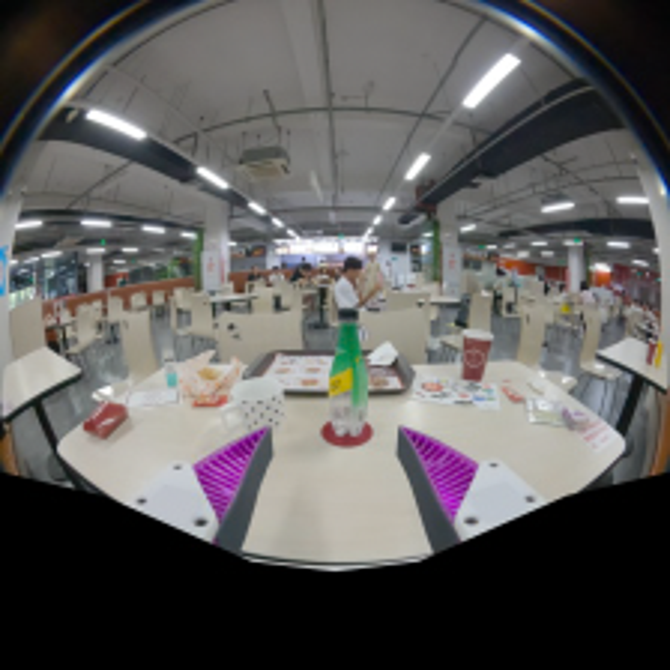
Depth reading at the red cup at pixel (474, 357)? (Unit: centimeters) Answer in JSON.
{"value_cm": 60}
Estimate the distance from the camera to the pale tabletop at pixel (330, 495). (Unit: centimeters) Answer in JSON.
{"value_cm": 29}
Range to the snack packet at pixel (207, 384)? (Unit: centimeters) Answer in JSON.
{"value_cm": 54}
